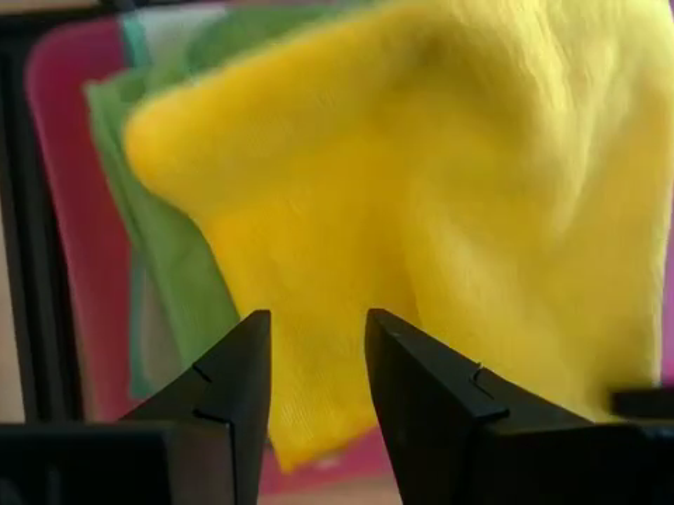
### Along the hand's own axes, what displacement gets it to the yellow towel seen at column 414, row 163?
It's 36 millimetres right, 33 millimetres up and 54 millimetres forward in the gripper's frame.

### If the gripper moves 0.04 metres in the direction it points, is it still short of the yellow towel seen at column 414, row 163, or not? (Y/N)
Y

